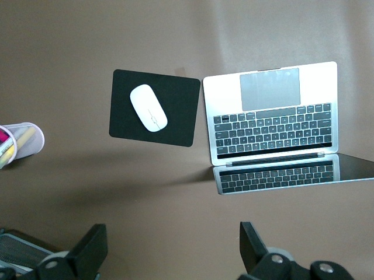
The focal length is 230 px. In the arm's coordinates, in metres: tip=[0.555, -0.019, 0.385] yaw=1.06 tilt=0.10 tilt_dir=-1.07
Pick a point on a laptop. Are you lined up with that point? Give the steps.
Laptop: pixel (274, 128)
Where the gripper would land: (192, 140)
Error right in the picture ≈ 0.194 m
Error up in the picture ≈ 0.028 m
Picture right, in the arm's axes = (cos(yaw), sin(yaw)) = (cos(1.06), sin(1.06)) = (0.489, 0.872)
Picture up, in the arm's axes = (-sin(yaw), cos(yaw)) = (-0.872, 0.489)
Move = error right * picture right + error up * picture up = 0.194 * (0.489, 0.872) + 0.028 * (-0.872, 0.489) = (0.070, 0.183) m
Target = tip + move = (0.555, -0.019) + (0.070, 0.183) = (0.625, 0.164) m
Length of the move = sqrt(0.070^2 + 0.183^2) = 0.196 m
Lined up (within 0.02 m)? 0.196 >= 0.02, so no
